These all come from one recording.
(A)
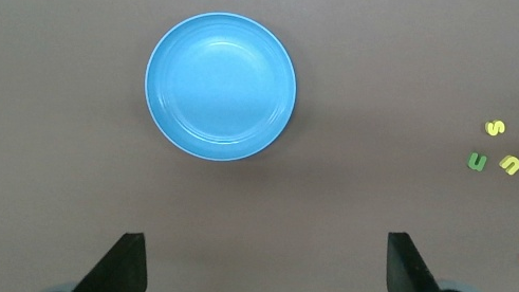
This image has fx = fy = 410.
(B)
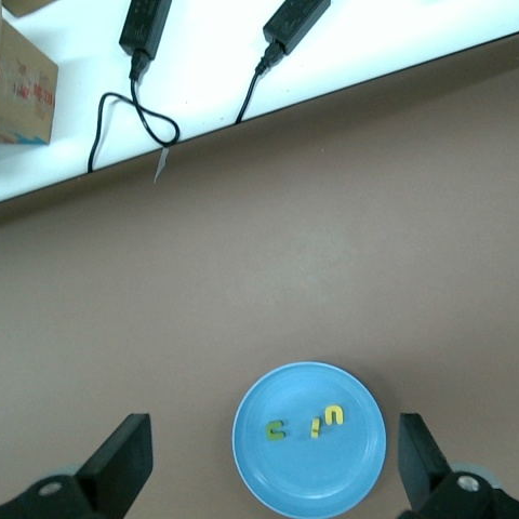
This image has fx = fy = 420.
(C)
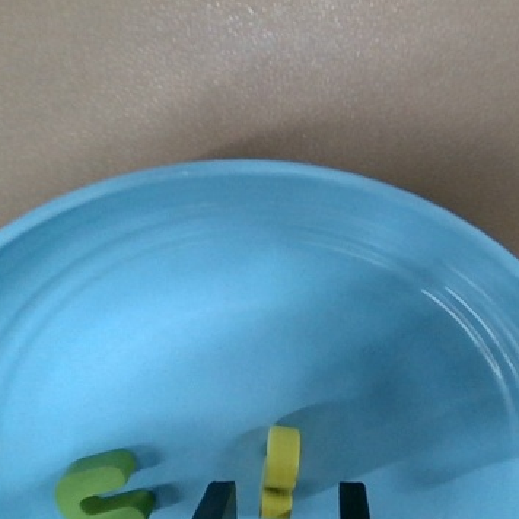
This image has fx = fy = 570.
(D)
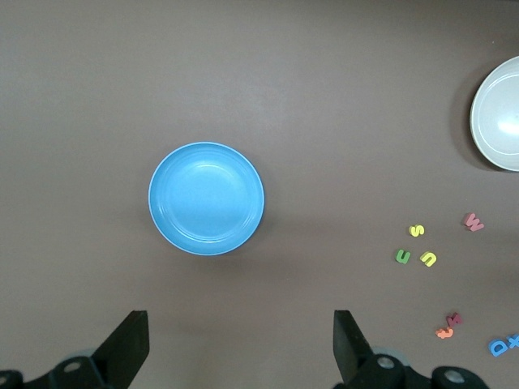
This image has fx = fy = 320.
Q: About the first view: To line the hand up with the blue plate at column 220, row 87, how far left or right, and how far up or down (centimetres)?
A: 9.0 cm left and 2.6 cm up, roughly.
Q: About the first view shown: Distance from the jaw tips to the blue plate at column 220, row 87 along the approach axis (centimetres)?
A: That'd be 39.7 cm.
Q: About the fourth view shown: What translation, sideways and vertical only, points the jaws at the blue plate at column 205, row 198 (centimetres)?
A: Move 9.0 cm left and 2.6 cm up.
